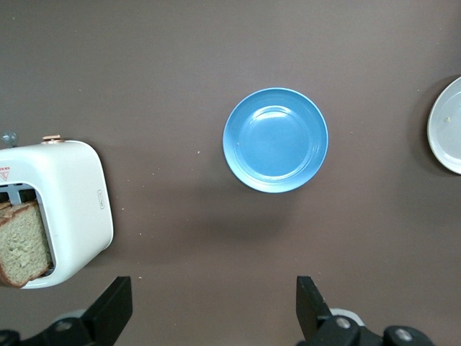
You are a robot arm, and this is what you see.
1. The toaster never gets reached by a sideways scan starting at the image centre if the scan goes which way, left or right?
right
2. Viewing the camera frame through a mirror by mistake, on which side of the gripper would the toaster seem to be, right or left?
right
